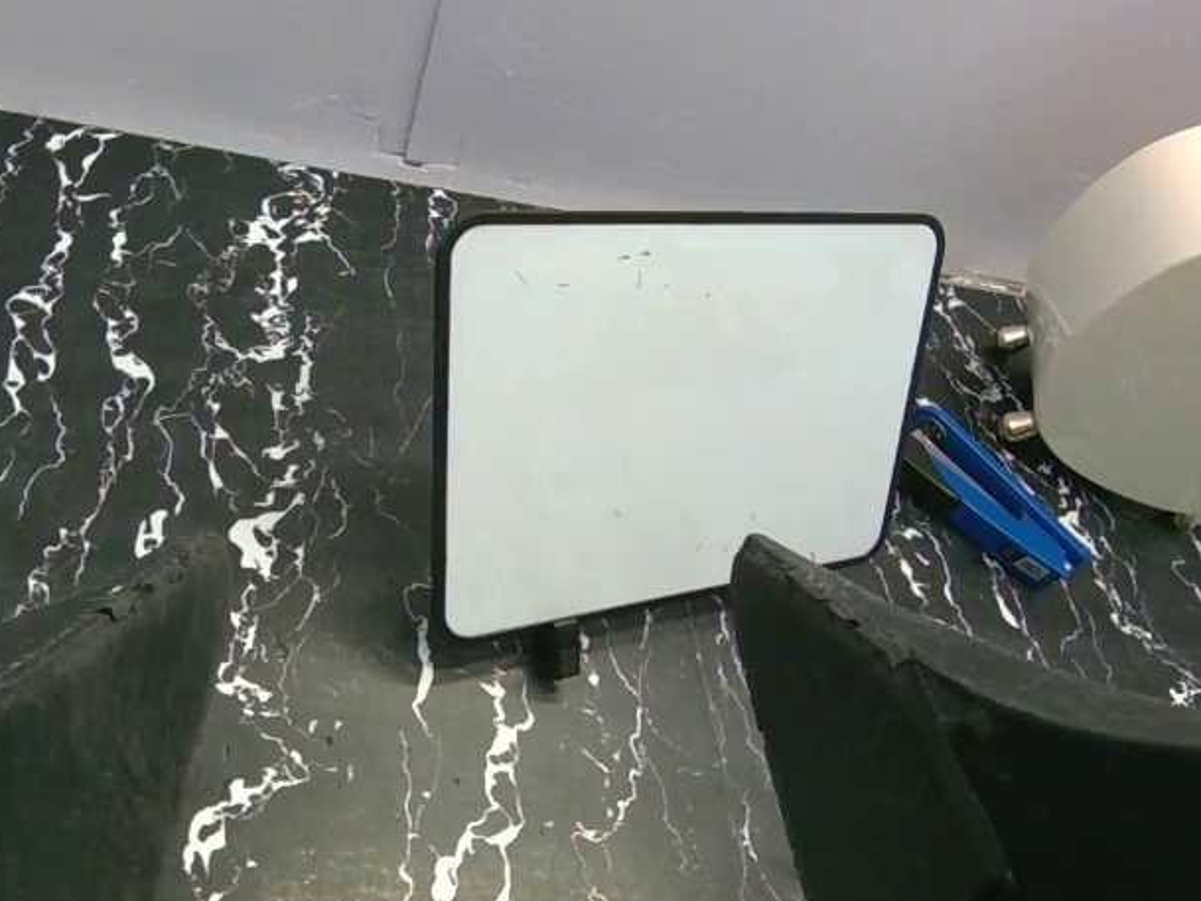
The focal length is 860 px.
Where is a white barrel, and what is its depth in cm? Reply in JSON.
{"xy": [1188, 259], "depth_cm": 53.5}
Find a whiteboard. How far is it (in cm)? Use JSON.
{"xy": [677, 351], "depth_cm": 41.9}
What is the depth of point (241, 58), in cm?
62.5
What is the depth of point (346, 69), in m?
0.640
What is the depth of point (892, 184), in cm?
77.0
